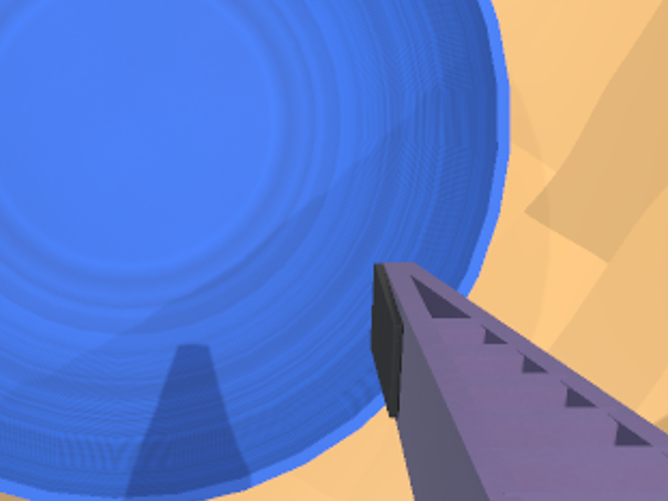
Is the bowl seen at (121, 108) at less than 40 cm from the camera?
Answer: Yes
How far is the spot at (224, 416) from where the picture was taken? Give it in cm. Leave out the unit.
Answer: 27.3
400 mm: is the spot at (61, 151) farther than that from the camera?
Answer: No
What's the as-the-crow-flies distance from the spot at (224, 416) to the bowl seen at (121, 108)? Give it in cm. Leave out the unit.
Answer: 8.1
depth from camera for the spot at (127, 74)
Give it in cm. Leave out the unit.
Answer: 27.3
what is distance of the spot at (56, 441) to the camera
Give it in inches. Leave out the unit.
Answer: 10.3
